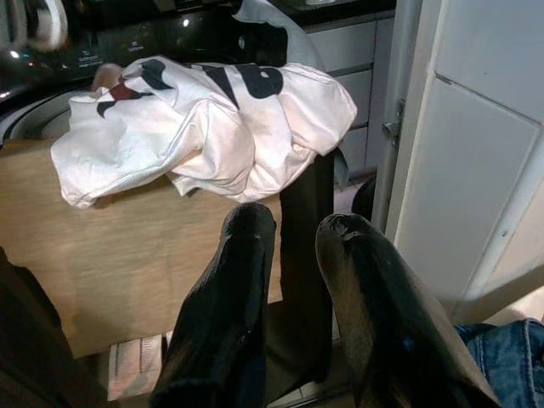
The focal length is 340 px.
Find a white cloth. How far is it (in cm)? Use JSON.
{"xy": [231, 131], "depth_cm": 33.3}
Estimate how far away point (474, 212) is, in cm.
32.0
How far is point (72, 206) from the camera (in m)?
0.379
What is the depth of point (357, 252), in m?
0.075
